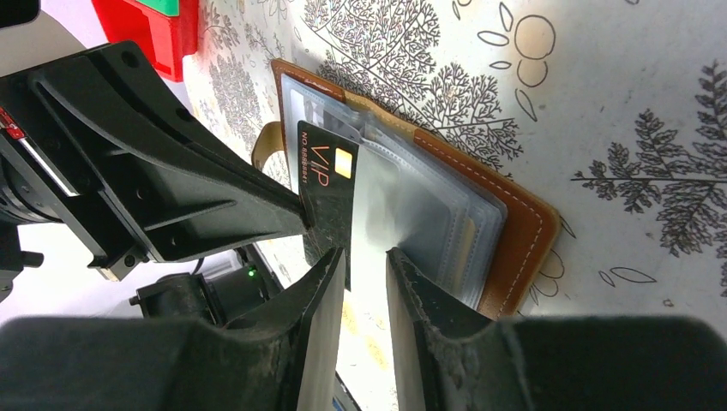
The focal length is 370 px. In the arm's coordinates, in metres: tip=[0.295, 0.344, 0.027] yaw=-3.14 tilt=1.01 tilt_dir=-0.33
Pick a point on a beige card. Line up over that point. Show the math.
Beige card: pixel (466, 235)
Going straight down, the gripper lands at: (384, 246)
Error right in the image: about 0.038 m
Error up in the image: about 0.029 m
Image right, in the arm's axes = (cos(yaw), sin(yaw)) = (cos(-3.14), sin(-3.14)) = (-1.000, -0.002)
Image up, in the arm's axes = (-sin(yaw), cos(yaw)) = (0.002, -1.000)
Move = error right * image right + error up * image up = 0.038 * (-1.000, -0.002) + 0.029 * (0.002, -1.000) = (-0.038, -0.029) m
New position = tip + move = (0.295, 0.344) + (-0.038, -0.029) = (0.257, 0.315) m
Distance to move = sqrt((-0.038)^2 + (-0.029)^2) = 0.048 m
Already lined up (within 0.02 m)? 0.048 >= 0.02, so no
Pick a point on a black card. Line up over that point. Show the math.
Black card: pixel (321, 180)
Going straight down, the gripper lands at: (384, 246)
Error right in the image: about -0.036 m
Error up in the image: about 0.017 m
Image right, in the arm's axes = (cos(yaw), sin(yaw)) = (cos(-3.14), sin(-3.14)) = (-1.000, -0.002)
Image up, in the arm's axes = (-sin(yaw), cos(yaw)) = (0.002, -1.000)
Move = error right * image right + error up * image up = -0.036 * (-1.000, -0.002) + 0.017 * (0.002, -1.000) = (0.036, -0.017) m
New position = tip + move = (0.295, 0.344) + (0.036, -0.017) = (0.331, 0.327) m
Distance to move = sqrt(0.036^2 + (-0.017)^2) = 0.040 m
Already lined up (within 0.02 m)? 0.040 >= 0.02, so no
